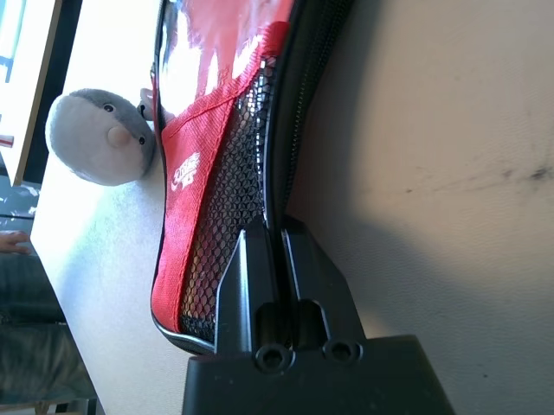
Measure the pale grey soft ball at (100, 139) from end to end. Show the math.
Real span: about 7.0 cm
Opposite edges: (88, 181), (115, 94)
Span in pixels = sqrt((115 - 88)^2 + (181 - 94)^2) = 91 px
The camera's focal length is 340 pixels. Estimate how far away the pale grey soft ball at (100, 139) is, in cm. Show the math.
Depth = focal length * real span / span in pixels = 340 * 7.0 / 91 = 26.2 cm
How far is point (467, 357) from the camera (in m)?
0.100
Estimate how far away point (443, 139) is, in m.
0.111
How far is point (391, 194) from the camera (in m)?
0.123
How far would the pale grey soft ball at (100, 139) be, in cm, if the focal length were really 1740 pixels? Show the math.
Depth = focal length * real span / span in pixels = 1740 * 7.0 / 91 = 133.8 cm
